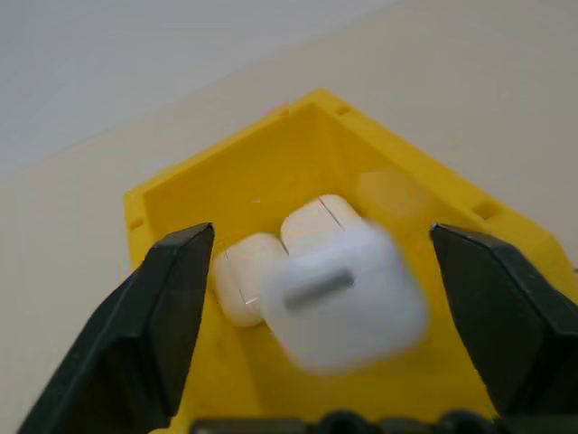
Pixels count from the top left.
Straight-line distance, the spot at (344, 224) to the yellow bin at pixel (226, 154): 0.065 metres.
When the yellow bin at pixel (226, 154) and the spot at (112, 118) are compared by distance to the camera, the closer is the yellow bin at pixel (226, 154).
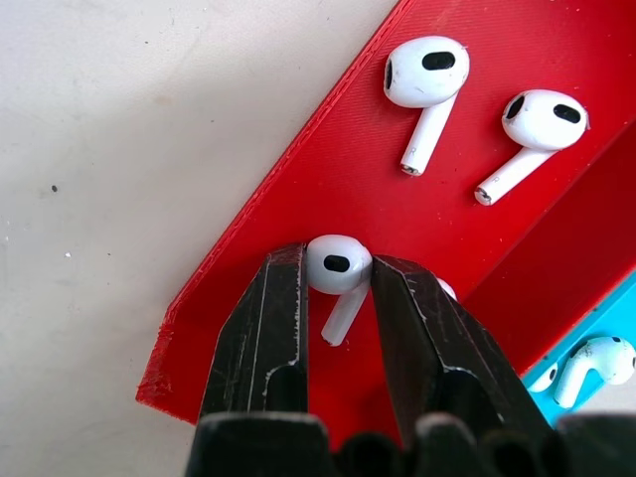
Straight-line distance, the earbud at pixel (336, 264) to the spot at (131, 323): 0.057 metres.
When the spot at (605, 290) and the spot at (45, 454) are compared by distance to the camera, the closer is the spot at (605, 290).
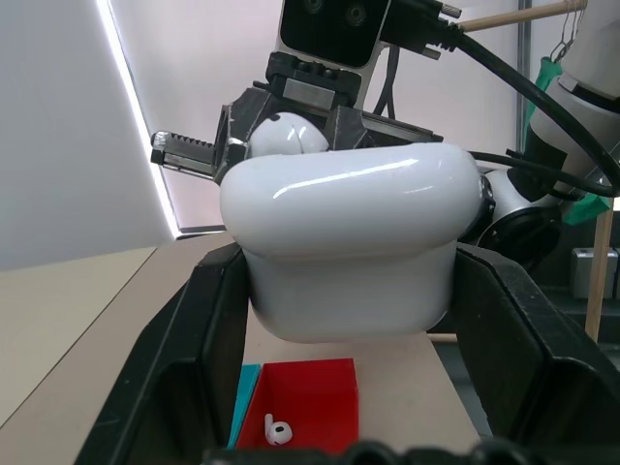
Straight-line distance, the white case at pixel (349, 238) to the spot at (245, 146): 0.048 metres.
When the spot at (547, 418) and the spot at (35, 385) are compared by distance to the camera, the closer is the spot at (547, 418).
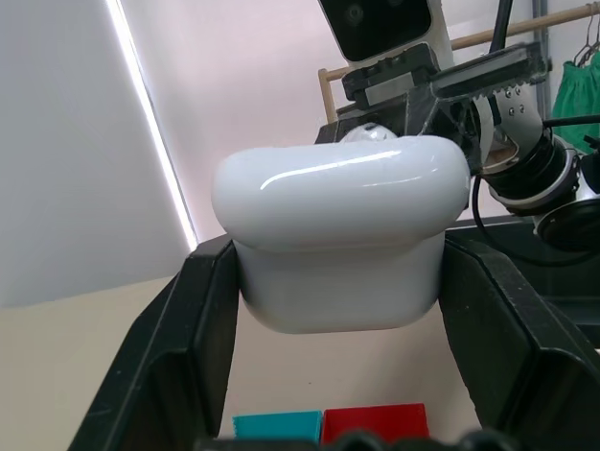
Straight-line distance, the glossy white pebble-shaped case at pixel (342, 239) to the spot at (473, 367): 0.036 metres.
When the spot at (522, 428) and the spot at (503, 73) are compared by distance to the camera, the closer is the spot at (522, 428).
